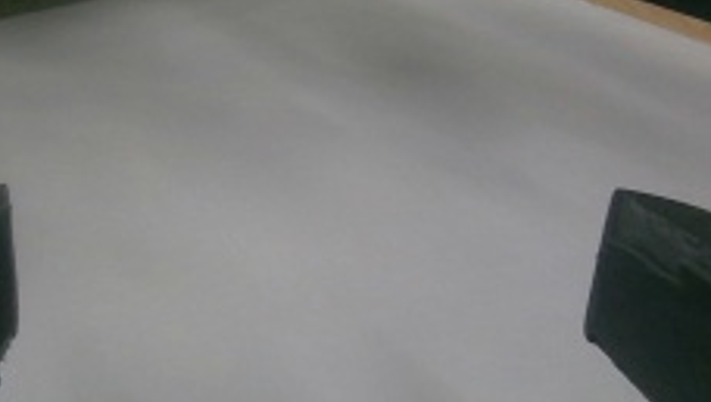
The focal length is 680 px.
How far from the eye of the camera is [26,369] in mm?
180

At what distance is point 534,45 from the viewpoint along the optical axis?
1.325 ft

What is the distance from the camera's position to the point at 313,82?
0.34m

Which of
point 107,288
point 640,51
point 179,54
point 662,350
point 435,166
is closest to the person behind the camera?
point 662,350

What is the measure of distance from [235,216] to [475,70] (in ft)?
0.58

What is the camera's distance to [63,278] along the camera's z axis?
209mm

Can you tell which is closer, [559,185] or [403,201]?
[403,201]

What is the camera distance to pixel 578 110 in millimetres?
347

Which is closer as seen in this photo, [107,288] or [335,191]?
[107,288]

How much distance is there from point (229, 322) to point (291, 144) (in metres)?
0.10

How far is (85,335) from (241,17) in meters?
0.24

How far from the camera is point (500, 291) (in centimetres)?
23.8

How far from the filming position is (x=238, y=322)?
0.21 meters

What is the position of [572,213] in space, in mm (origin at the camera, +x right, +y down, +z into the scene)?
(81, 4, 280)

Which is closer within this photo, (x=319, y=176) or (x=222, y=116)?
(x=319, y=176)

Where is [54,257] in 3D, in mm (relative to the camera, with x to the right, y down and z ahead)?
(-101, 19, 216)

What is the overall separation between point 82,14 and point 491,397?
297 millimetres

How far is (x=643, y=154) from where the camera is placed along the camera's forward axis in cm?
32.3

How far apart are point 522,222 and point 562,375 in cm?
7.1

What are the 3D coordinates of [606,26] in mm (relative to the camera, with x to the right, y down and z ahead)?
(148, -106, 439)

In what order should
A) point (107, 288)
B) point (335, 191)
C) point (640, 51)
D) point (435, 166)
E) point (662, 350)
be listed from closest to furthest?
point (662, 350), point (107, 288), point (335, 191), point (435, 166), point (640, 51)

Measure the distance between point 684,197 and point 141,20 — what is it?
0.28 meters

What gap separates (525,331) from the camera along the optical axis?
0.737 feet
